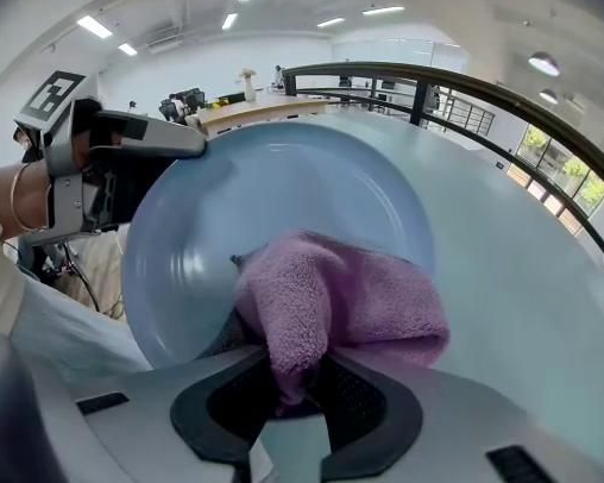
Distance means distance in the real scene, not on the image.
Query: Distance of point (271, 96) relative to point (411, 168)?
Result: 1637 millimeters
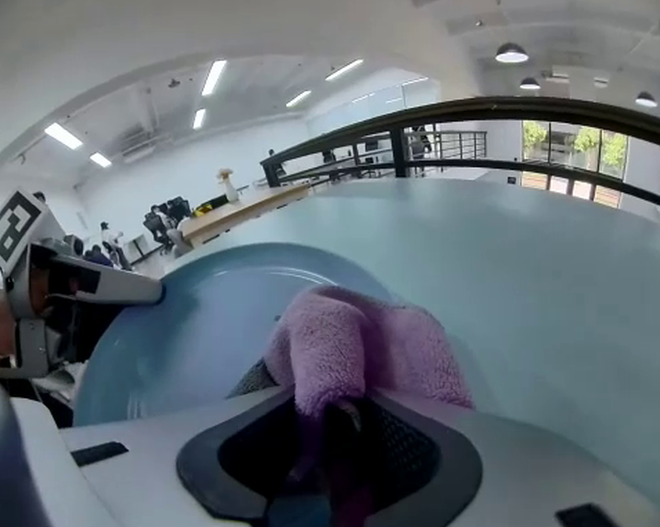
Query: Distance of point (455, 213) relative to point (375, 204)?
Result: 203 millimeters
